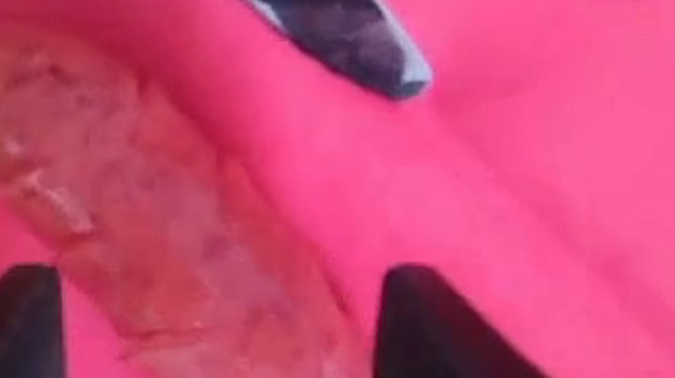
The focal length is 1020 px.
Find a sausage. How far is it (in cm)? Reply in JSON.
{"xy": [158, 221], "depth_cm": 13.4}
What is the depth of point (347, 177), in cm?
15.2
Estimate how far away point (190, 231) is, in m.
0.135
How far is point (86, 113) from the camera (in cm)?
13.8
